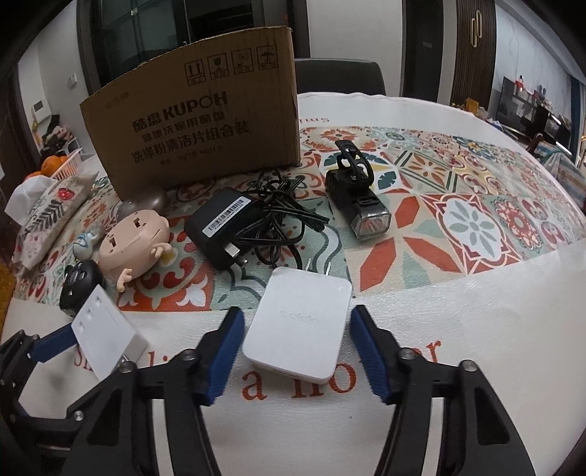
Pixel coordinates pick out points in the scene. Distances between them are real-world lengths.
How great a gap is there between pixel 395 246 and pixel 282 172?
0.453 feet

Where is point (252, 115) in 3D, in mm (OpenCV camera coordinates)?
(-40, -124, 174)

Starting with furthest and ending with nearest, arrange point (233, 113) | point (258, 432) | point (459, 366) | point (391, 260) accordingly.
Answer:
1. point (233, 113)
2. point (391, 260)
3. point (258, 432)
4. point (459, 366)

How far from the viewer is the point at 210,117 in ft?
0.549

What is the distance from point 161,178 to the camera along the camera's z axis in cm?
20.2

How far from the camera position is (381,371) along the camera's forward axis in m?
0.070

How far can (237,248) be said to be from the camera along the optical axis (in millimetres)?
141

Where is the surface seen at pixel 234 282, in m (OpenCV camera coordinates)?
(-0.041, 0.020, 0.144)

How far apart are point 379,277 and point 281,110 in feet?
0.538

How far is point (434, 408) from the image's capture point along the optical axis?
0.082 meters

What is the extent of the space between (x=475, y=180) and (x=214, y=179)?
319 millimetres

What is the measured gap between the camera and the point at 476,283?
127 mm

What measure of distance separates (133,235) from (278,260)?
0.107 metres

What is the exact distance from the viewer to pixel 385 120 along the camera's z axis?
13.33 inches

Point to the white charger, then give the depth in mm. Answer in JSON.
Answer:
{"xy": [299, 329], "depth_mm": 98}

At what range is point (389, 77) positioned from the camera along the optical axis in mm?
1025

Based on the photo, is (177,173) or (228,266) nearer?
(228,266)

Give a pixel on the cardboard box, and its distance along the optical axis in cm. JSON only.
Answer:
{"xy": [193, 128], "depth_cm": 17.1}

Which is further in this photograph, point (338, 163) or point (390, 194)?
point (390, 194)
